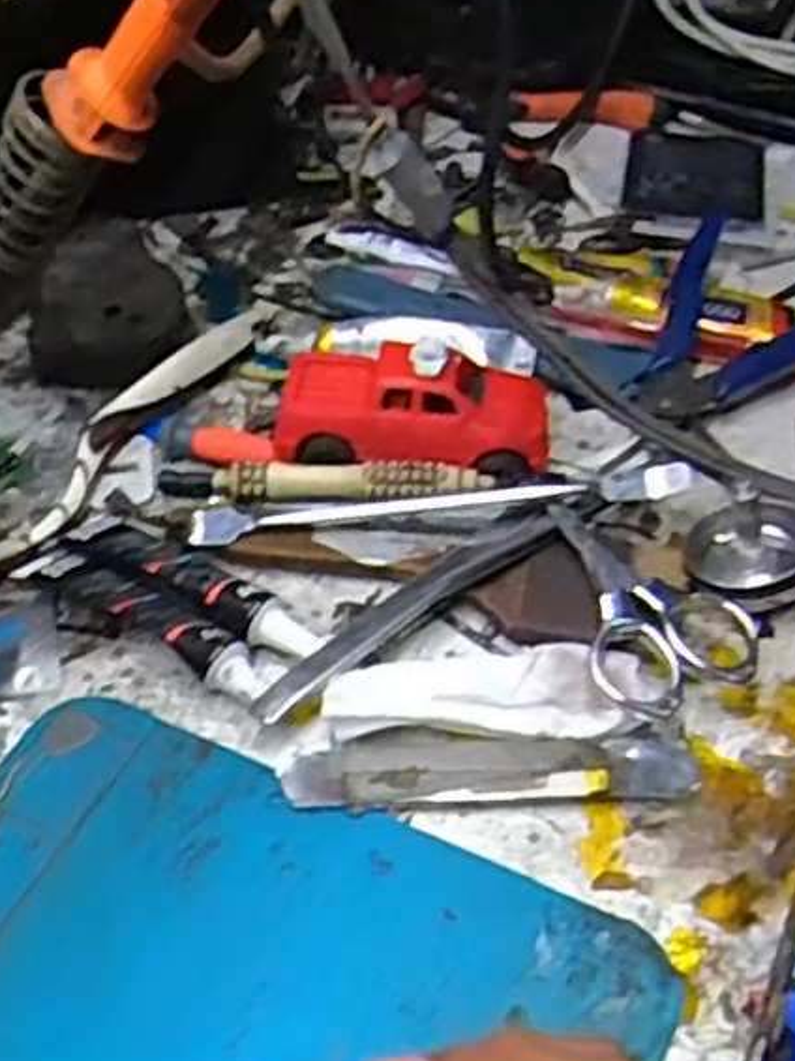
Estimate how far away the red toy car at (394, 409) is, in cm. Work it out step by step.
Edge pixels: (279, 399), (548, 416)
Physical size ≈ 9.5 cm
Size in pixels = √((548 − 279)² + (416 − 399)²) = 270 px
Focal length ≈ 1180 px
Distance = focal length × physical size / size in pixels = 1180 × 9.5 / 270 = 41.5 cm
